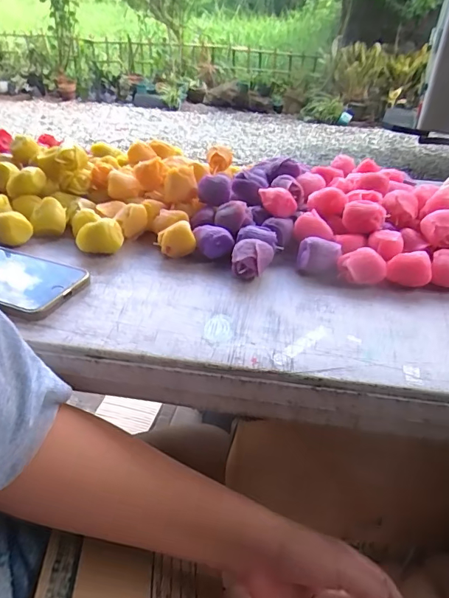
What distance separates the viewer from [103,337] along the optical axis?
14.46 inches

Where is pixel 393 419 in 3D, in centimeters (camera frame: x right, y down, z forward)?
(12.7, 9.1, 33.5)

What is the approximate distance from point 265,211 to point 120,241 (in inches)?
6.55

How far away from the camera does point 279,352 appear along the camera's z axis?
1.171 feet

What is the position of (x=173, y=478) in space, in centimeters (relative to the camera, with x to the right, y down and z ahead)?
(-3.9, 13.8, 34.2)

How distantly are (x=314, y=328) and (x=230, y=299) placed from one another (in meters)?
0.085

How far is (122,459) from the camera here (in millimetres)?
338

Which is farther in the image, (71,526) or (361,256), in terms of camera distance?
(361,256)

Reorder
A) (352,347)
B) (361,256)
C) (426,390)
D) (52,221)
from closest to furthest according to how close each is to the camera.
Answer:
(426,390), (352,347), (361,256), (52,221)

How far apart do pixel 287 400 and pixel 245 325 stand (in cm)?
7.5

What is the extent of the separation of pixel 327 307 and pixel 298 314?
1.21 inches

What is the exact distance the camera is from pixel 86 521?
13.04 inches

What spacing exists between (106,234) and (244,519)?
30.5 cm

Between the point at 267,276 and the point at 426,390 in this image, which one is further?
the point at 267,276

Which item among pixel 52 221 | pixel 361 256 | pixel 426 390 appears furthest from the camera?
pixel 52 221

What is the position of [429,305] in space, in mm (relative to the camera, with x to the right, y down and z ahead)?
(196, 6, 425)

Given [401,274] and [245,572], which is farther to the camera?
[401,274]

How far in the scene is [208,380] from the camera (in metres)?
0.348

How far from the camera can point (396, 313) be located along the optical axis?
41.0 cm

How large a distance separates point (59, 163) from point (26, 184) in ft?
0.159

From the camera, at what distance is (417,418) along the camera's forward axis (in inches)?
13.01

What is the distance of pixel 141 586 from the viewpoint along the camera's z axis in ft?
1.214

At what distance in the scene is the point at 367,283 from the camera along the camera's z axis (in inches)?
17.41
